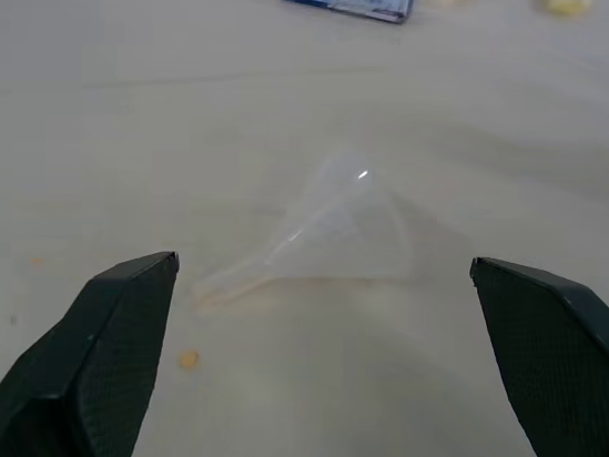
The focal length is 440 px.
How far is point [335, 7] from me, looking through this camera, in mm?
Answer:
471
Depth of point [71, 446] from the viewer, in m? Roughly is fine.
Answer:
0.06
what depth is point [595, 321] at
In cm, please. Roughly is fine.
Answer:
7
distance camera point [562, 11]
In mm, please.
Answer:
532
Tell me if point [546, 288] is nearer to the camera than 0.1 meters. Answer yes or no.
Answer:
Yes
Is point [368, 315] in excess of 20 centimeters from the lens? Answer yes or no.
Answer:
No
